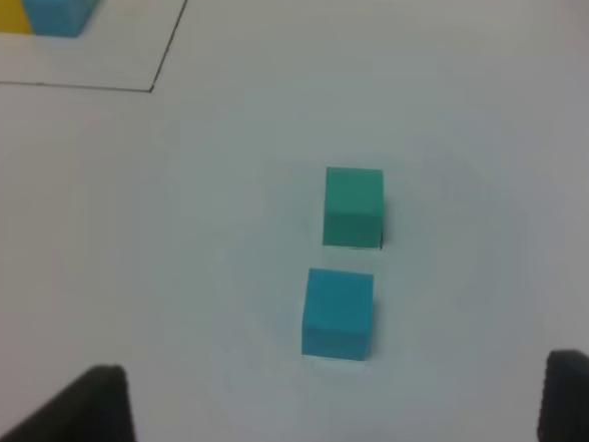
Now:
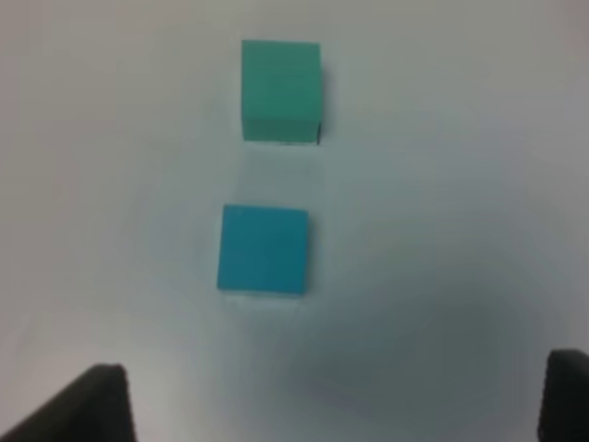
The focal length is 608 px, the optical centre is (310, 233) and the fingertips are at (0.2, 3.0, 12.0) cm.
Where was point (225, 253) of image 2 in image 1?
[310, 301]
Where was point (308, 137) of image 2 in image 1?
[373, 242]
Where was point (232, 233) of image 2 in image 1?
[316, 287]
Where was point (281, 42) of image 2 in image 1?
[355, 170]
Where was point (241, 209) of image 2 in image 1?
[323, 272]
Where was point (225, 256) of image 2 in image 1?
[310, 303]
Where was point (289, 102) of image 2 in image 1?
[360, 205]
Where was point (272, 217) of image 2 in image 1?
[346, 278]
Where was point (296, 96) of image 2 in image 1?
[364, 202]
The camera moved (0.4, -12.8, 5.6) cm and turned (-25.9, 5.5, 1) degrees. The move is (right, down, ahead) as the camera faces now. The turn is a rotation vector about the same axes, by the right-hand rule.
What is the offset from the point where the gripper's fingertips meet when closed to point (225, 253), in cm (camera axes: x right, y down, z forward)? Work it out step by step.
Same point in image 1: (310, 301)
Lens distortion: small
Without the rotation = (310, 301) rotated by (25.9, -5.5, -1) degrees = (248, 17)
Shift in y = 17 - 253 = -236 px
Pixels from centre = 17 - 233 = -216 px
Depth = (focal length * move down - pixels from centre * move ahead) / shift = (608 * (-12.8) - (-216) * 5.6) / (-236) = (-7782.4 - (-1209.6)) / (-236) = -6572.8 / (-236) = 27.9 cm
Right of the camera = (x - centre x) * depth / focal length = (225 - 310) * 27.9 / 608 = -3.9 cm
Down from the camera = (y - centre y) * depth / focal length = (253 - 233) * 27.9 / 608 = 0.9 cm
From the fingertips = (right, down, depth) - fingertips = (-3.9, 0.9, 27.9) - (0.2, 3.0, 12.0) = (-4.1, -2.1, 15.9) cm
Between the fingers? no
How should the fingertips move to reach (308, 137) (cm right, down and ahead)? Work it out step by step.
Same point in image 1: (373, 242)
Lens distortion: small
Without the rotation = (373, 242) rotated by (25.9, -5.5, -1) degrees = (314, -51)
Shift in y = -51 - 137 = -188 px
Pixels from centre = -51 - 233 = -284 px
Depth = (focal length * move down - pixels from centre * move ahead) / shift = (608 * (-12.8) - (-284) * 5.6) / (-188) = (-7782.4 - (-1590.4)) / (-188) = -6192 / (-188) = 32.9 cm
Right of the camera = (x - centre x) * depth / focal length = (308 - 310) * 32.9 / 608 = -0.1 cm
Down from the camera = (y - centre y) * depth / focal length = (137 - 233) * 32.9 / 608 = -5.2 cm
From the fingertips = (right, down, depth) - fingertips = (-0.1, -5.2, 32.9) - (0.2, 3.0, 12.0) = (-0.3, -8.2, 20.9) cm
Between the fingers? no
